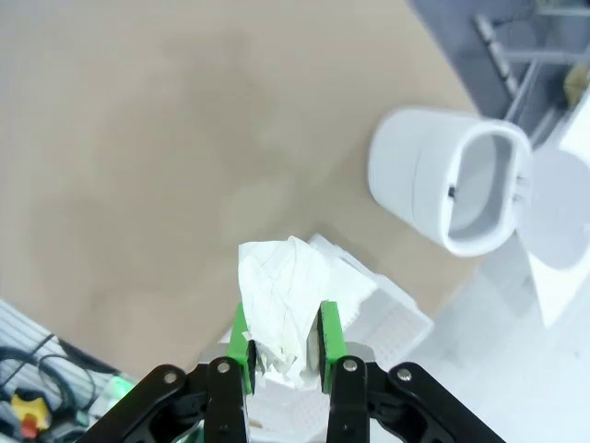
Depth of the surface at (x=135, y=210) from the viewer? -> 0.324 metres
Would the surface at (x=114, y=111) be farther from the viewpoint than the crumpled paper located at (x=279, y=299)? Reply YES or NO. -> YES
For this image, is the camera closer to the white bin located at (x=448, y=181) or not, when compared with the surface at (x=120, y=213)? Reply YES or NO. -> YES
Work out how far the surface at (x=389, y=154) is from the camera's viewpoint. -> 0.333 metres
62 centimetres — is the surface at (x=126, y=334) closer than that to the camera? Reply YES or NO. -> YES
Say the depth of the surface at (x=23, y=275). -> 0.304 metres
